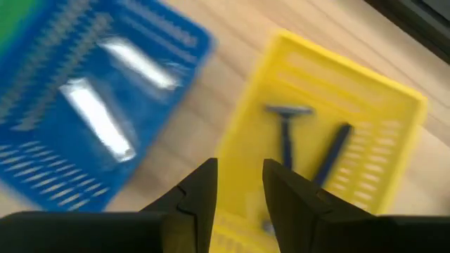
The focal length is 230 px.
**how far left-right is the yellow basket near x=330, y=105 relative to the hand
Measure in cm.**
right 8.2

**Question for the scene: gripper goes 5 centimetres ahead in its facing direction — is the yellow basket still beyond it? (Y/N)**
Y

